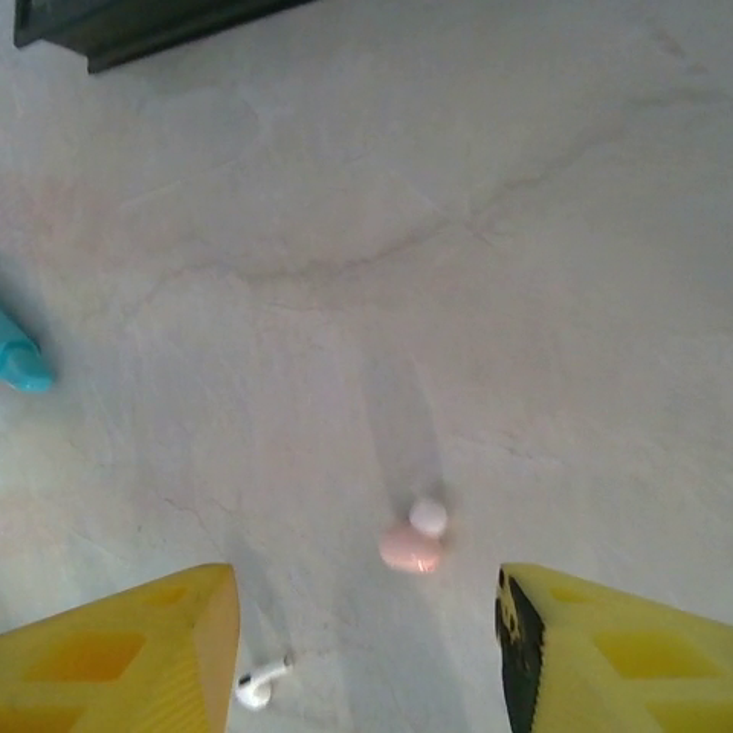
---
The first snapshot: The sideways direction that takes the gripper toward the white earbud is left.
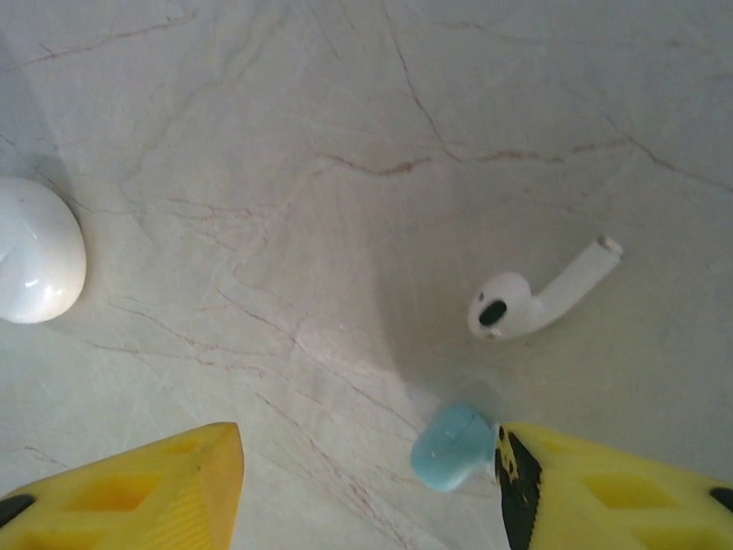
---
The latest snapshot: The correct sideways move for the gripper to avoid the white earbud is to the left.
